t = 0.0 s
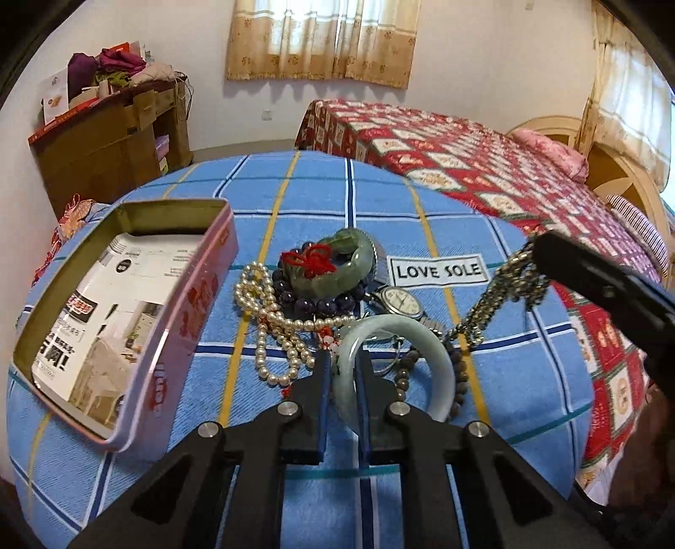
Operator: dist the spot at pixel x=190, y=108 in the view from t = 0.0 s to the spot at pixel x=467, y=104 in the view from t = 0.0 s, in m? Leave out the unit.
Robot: 2.563
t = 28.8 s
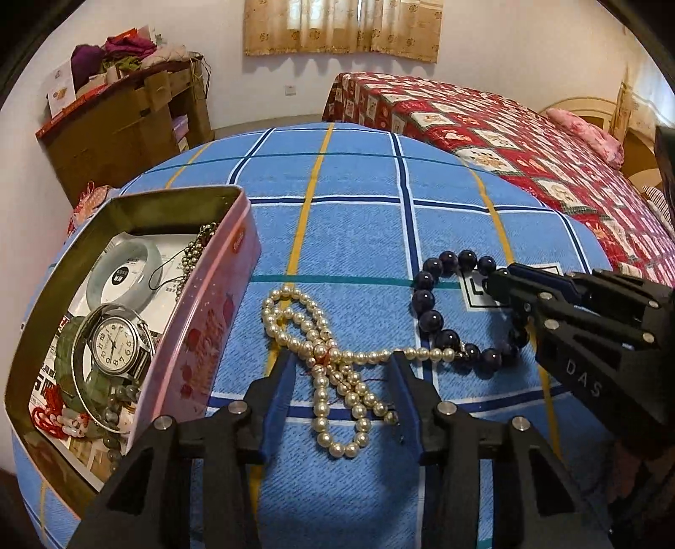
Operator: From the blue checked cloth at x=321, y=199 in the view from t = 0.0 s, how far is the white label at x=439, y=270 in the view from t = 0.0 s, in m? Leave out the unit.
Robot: 0.151
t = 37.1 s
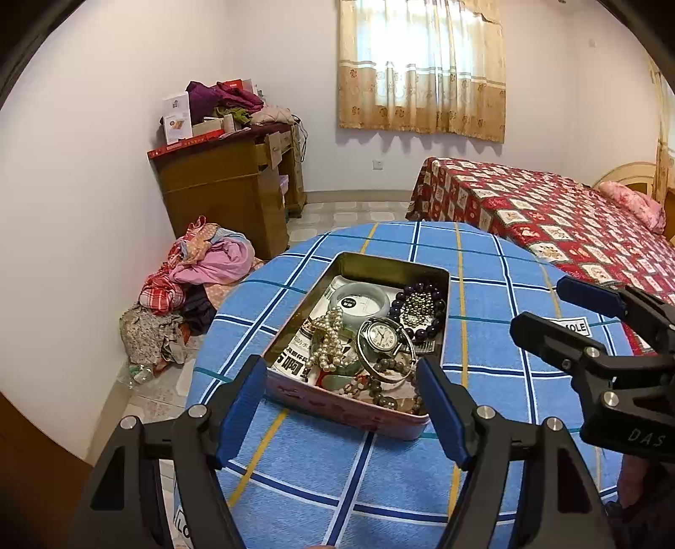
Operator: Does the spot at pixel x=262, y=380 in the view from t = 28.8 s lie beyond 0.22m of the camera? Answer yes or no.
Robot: No
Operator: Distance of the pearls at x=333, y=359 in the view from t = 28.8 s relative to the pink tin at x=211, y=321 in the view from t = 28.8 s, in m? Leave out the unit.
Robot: 0.062
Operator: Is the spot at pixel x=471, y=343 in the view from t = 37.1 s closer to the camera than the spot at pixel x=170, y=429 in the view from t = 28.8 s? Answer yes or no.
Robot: No
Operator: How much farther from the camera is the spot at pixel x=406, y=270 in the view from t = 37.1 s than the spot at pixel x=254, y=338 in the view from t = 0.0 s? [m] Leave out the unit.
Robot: 0.161
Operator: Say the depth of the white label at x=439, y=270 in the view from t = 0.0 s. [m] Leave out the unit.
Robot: 0.223
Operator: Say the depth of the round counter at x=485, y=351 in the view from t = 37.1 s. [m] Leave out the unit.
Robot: 0.254
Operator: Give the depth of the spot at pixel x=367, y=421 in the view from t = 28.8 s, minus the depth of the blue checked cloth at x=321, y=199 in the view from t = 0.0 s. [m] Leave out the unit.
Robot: -0.173
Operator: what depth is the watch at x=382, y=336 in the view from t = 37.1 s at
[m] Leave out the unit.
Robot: 0.261
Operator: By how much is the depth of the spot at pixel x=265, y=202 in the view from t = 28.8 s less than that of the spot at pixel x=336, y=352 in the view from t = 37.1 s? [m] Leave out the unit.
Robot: 0.044
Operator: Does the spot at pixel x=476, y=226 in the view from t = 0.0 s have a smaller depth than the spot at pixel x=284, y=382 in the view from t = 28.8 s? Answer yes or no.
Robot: No
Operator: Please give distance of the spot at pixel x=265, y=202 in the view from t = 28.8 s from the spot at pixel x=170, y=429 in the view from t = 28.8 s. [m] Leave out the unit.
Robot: 0.179
